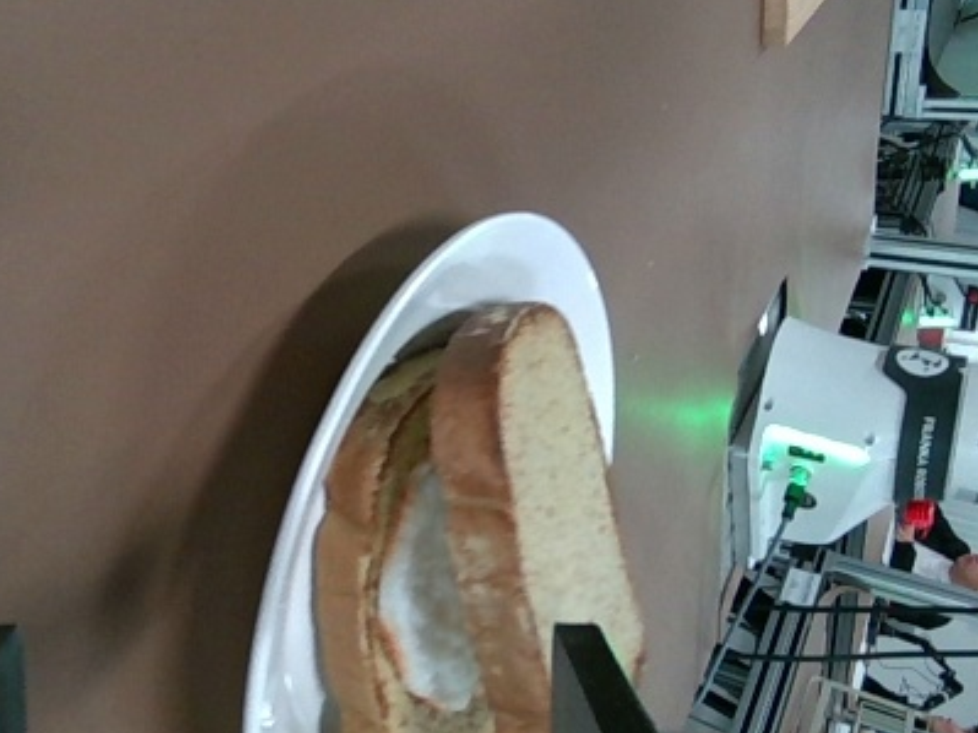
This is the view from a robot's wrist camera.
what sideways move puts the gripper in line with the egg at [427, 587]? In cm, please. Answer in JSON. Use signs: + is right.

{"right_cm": 3.2}

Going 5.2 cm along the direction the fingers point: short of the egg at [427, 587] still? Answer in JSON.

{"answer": true}

